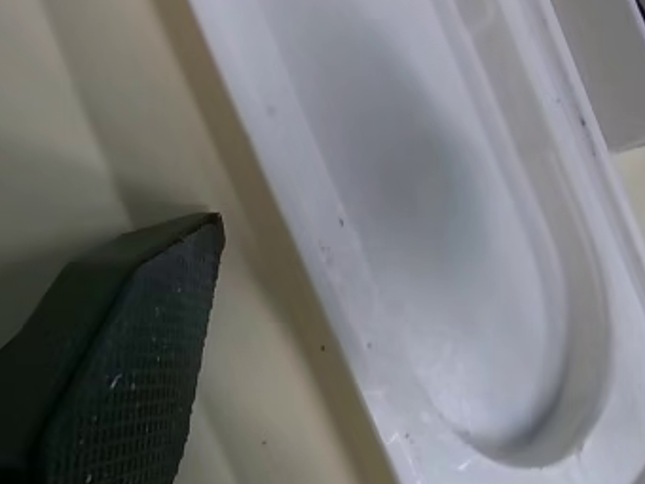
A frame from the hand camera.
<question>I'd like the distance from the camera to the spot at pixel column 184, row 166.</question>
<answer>10.6 centimeters</answer>
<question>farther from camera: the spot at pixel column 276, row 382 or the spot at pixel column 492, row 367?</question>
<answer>the spot at pixel column 492, row 367</answer>
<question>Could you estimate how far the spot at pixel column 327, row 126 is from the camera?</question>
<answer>12.0 centimeters</answer>
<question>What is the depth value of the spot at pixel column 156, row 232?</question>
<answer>9.5 centimeters</answer>
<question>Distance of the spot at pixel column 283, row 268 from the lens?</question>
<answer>11.0 centimeters</answer>
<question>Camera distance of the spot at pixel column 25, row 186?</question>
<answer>9.3 centimeters</answer>
